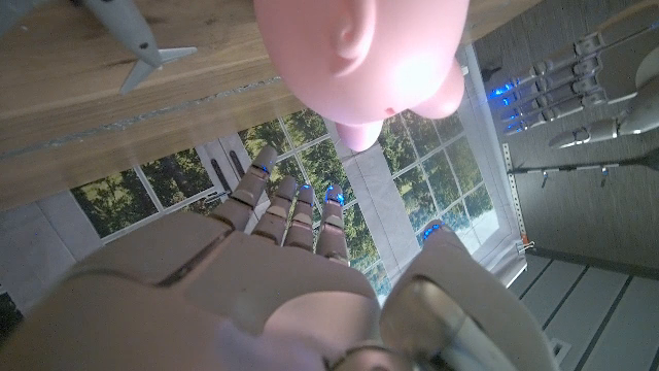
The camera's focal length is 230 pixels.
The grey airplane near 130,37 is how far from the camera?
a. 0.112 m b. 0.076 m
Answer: a
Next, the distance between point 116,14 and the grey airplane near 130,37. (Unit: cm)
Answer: 1.2 cm
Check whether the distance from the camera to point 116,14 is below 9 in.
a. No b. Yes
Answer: b
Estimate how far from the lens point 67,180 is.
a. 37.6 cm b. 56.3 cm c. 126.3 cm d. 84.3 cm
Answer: a
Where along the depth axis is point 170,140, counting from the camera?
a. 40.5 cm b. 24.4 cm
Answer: a
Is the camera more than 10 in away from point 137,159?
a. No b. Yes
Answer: b
